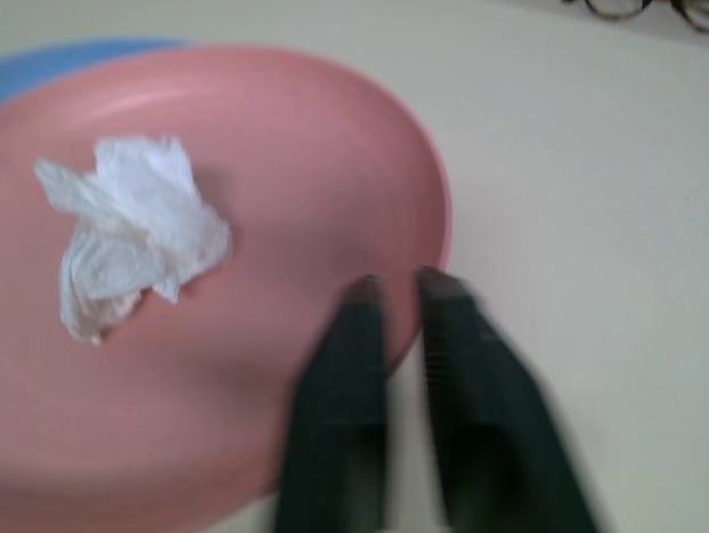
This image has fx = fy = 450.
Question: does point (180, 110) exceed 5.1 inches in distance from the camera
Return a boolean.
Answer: true

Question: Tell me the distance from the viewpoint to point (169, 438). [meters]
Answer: The depth is 0.119 meters.

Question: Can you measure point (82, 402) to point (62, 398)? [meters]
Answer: Around 0.006 meters.

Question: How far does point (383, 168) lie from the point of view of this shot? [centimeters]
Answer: About 17.6 centimeters.

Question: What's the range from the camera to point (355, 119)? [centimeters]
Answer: 19.0 centimeters, roughly.

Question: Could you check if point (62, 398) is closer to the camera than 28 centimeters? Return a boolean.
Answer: true

